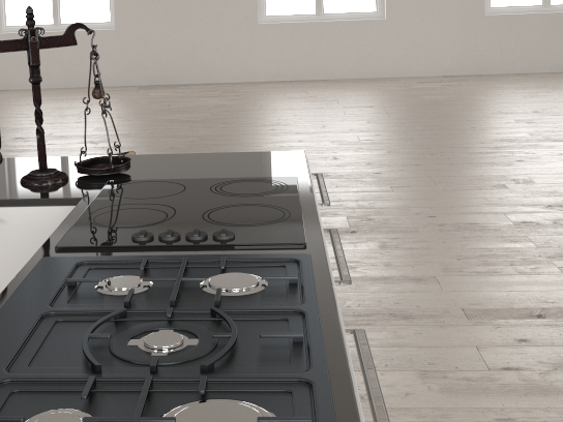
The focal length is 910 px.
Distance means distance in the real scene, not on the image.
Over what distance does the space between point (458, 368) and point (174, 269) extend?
6.58ft

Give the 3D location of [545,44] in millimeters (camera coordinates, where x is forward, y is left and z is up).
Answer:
(12876, -3642, 2304)

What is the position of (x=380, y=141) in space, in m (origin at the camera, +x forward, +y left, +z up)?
(8.02, -0.85, 0.61)

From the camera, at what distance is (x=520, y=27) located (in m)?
12.8

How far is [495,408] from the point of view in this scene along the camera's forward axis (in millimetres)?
3195

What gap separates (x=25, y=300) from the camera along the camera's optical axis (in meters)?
1.54

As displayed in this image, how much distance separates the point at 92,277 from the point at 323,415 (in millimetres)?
662

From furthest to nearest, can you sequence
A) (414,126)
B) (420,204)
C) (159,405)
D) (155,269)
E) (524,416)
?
1. (414,126)
2. (420,204)
3. (524,416)
4. (155,269)
5. (159,405)

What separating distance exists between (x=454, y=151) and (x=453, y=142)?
421mm

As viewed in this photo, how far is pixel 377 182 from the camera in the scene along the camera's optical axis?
6.45 meters

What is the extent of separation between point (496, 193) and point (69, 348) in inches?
197

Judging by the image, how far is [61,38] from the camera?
2.43 metres

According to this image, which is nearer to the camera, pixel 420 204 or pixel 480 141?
pixel 420 204

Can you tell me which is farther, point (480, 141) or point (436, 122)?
point (436, 122)

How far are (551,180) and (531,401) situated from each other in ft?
11.2

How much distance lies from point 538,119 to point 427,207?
3.65 metres

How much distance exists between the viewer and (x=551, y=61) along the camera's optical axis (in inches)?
509

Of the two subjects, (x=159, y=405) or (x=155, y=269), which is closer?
(x=159, y=405)

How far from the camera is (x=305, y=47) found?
42.1 ft

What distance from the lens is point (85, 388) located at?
3.94 ft

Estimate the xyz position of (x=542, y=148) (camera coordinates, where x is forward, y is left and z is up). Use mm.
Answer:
(7530, -2063, 513)

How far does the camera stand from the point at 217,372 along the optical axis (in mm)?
1273

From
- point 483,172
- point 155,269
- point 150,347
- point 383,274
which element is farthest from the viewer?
point 483,172
